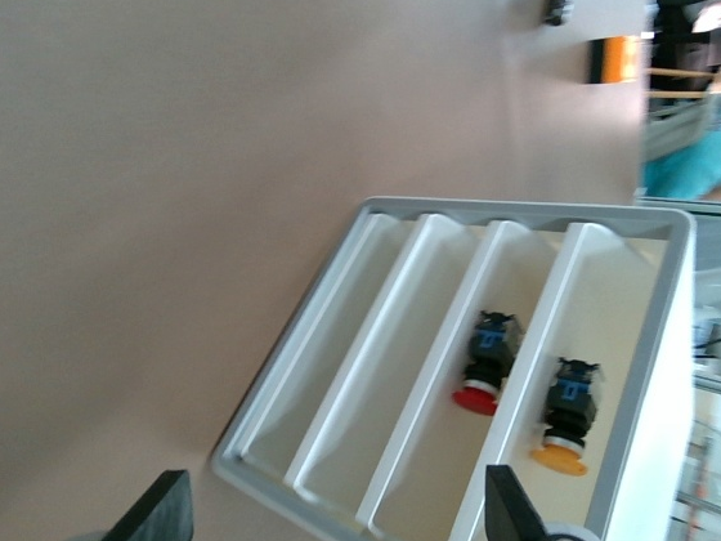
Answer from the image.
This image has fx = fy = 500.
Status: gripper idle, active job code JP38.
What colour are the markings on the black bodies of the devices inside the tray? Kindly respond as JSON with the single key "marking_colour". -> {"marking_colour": "blue"}
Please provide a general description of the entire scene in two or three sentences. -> A pale tray with a grey rim and several long compartments rests on a plain surface. Two push buttons, one with a red cap and one with an orange-yellow cap, lie in separate compartments. Dark gripper fingers are visible at the bottom edge, and assorted clutter appears along the right side.
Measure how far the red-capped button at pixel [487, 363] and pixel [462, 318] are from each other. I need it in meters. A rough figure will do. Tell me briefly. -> About 0.04 metres, straight-line.
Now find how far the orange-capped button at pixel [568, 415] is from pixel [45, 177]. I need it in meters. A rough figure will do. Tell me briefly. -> approx 0.34 metres
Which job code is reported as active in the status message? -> JP38
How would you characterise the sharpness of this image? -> The image is somewhat soft and slightly blurred.
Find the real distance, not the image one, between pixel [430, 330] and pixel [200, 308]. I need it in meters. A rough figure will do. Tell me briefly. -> Close to 0.19 metres.
